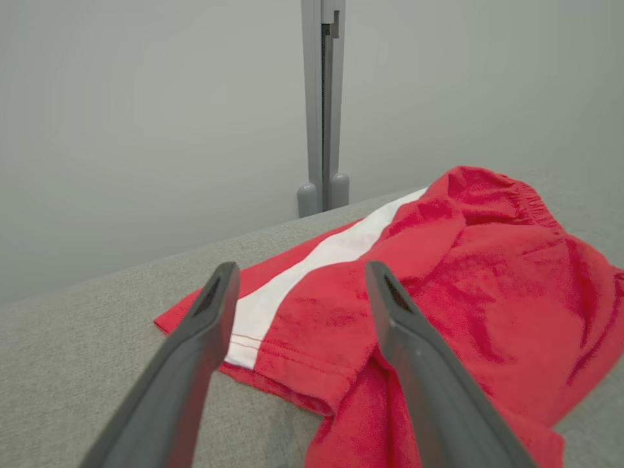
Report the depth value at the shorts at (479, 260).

19.8 centimetres

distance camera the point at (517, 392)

14.8 centimetres

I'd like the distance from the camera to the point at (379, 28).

49.9 centimetres

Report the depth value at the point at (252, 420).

16.0 centimetres

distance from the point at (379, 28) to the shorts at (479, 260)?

45.0 centimetres

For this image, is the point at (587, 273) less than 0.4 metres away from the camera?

yes

